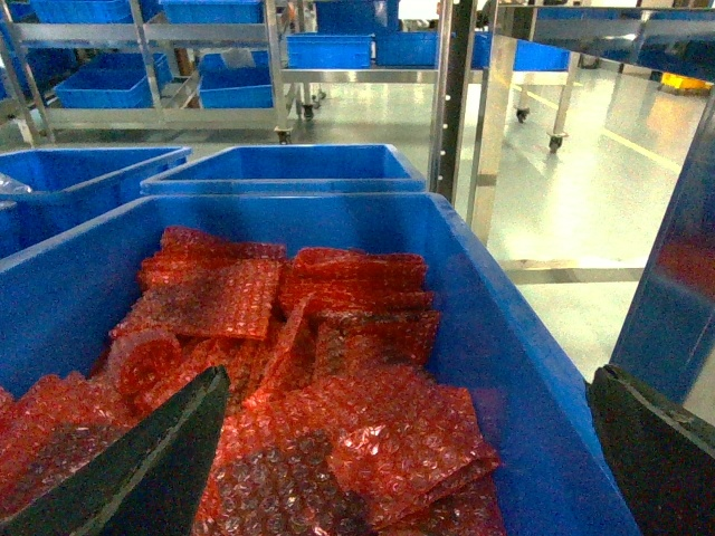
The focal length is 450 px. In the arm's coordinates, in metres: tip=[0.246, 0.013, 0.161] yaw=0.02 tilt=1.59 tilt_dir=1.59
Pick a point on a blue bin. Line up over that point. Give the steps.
Blue bin: at (492, 302)
Spot straight below the gripper: below the picture
Offset right in the picture ≈ 0.063 m
Offset up in the picture ≈ 0.147 m
Picture right, in the arm's axes = (cos(yaw), sin(yaw)) = (cos(0.02), sin(0.02)) = (1.000, 0.020)
Picture up, in the arm's axes = (-sin(yaw), cos(yaw)) = (-0.020, 1.000)
Move = offset right * picture right + offset up * picture up = 0.063 * (1.000, 0.020) + 0.147 * (-0.020, 1.000) = (0.060, 0.148) m
Target = tip + move = (0.246, 0.013) + (0.060, 0.148) = (0.306, 0.161) m
Distance to move = sqrt(0.060^2 + 0.148^2) = 0.160 m
Lined up already (within 0.02 m)? 0.160 >= 0.02, so no
